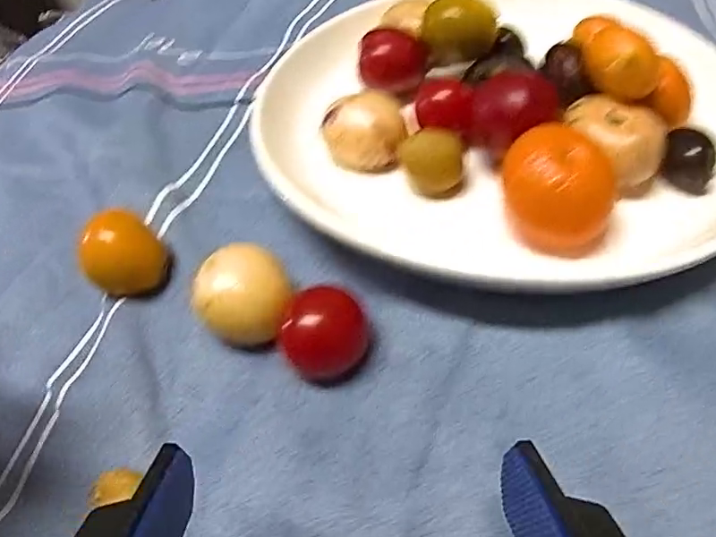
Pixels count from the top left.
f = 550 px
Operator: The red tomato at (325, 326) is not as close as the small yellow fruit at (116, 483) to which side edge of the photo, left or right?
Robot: left
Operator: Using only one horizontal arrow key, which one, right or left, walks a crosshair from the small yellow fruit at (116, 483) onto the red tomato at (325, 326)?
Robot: right
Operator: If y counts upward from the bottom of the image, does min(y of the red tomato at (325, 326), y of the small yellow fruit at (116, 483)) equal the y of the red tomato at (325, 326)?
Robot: no
